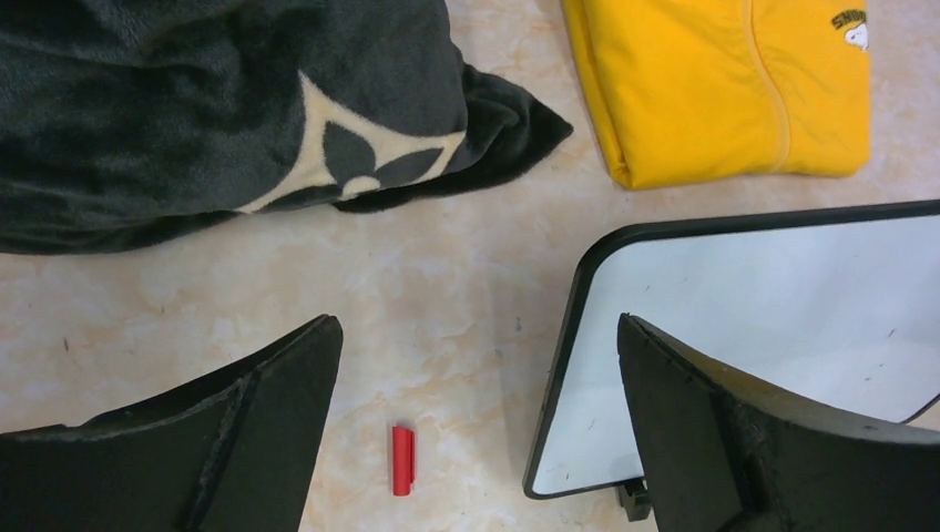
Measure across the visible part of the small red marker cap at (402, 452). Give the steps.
True size: about 4.2 cm
Endpoints: (402, 426), (402, 495)
Size in the image = 495 - 426 = 69 px
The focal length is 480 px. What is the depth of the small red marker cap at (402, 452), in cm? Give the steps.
Distance = focal length * true size / size in the image = 480 * 4.2 / 69 = 29.2 cm
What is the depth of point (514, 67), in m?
0.41
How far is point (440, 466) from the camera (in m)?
0.32
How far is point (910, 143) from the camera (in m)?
0.48
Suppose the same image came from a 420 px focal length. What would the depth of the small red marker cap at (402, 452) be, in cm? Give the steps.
Distance = focal length * true size / size in the image = 420 * 4.2 / 69 = 25.6 cm
